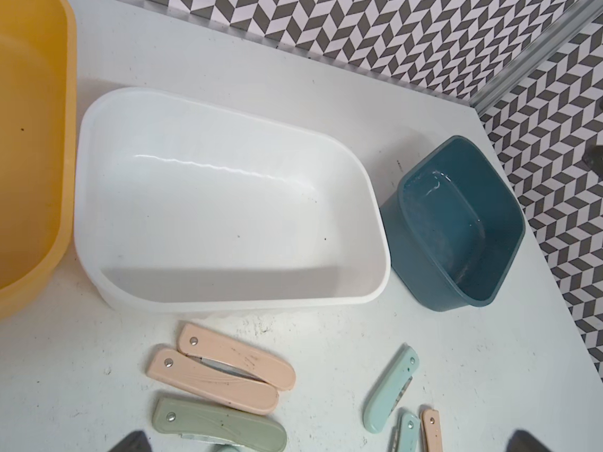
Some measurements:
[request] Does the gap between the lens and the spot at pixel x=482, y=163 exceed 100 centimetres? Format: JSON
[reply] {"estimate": false}
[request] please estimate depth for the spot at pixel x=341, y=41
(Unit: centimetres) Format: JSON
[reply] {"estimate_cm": 56.4}
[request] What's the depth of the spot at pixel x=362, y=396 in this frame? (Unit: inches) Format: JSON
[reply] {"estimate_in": 13.2}
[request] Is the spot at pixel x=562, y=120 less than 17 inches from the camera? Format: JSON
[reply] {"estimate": false}
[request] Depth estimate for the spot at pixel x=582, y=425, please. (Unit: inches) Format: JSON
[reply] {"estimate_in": 19.4}
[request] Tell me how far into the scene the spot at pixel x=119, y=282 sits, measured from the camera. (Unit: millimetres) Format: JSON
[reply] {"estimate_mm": 274}
